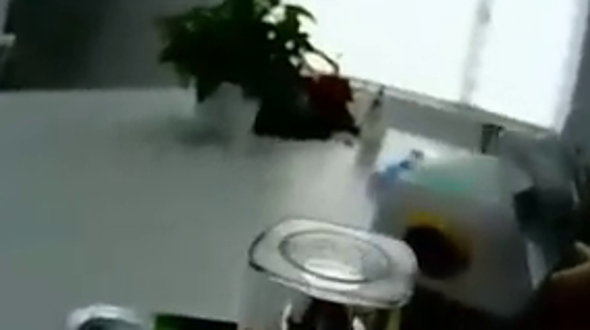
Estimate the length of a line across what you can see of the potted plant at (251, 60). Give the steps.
Real size ≈ 27.9 cm
Edge pixels: (211, 5), (284, 106)
Size in pixels = √((284 − 211)² + (106 − 5)²) = 125 px
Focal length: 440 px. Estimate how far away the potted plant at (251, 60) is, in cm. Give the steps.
Depth = focal length × real size / size in pixels = 440 × 27.9 / 125 = 98.2 cm
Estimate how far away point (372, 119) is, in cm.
163.5
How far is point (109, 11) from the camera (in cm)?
247.9
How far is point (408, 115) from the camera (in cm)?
210.1
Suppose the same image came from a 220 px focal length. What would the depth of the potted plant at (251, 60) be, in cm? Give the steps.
Depth = focal length × real size / size in pixels = 220 × 27.9 / 125 = 49.1 cm
